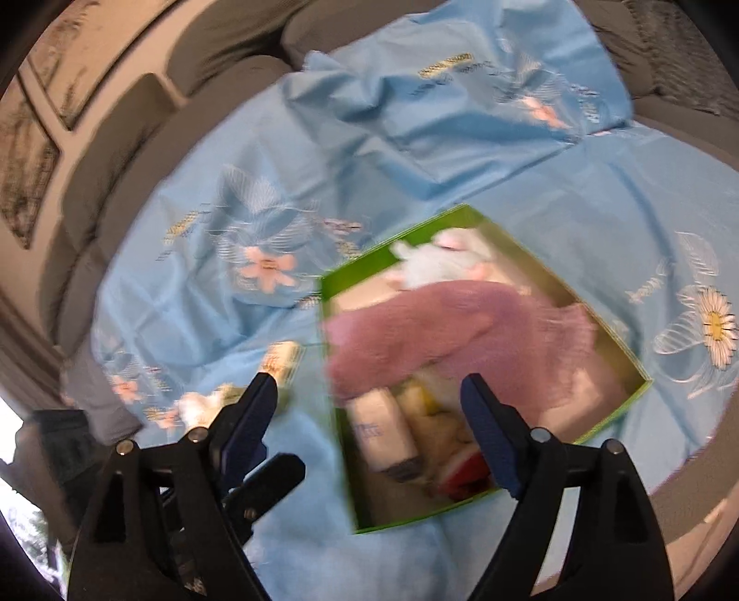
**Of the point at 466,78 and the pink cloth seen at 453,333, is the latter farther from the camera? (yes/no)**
no

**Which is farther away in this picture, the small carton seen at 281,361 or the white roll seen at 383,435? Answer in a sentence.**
The small carton is further away.

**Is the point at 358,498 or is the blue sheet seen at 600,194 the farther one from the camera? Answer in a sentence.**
The farther one is the blue sheet seen at 600,194.

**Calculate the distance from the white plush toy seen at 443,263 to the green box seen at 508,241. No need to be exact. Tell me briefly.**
Somewhere around 71mm.

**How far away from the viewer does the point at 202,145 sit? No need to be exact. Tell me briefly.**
Somewhere near 387mm.

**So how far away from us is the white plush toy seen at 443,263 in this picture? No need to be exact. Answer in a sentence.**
The white plush toy seen at 443,263 sits about 238mm away.

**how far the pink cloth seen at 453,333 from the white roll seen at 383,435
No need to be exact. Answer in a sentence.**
The distance is about 75mm.

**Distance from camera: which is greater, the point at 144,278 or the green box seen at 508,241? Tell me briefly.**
The point at 144,278, by depth.

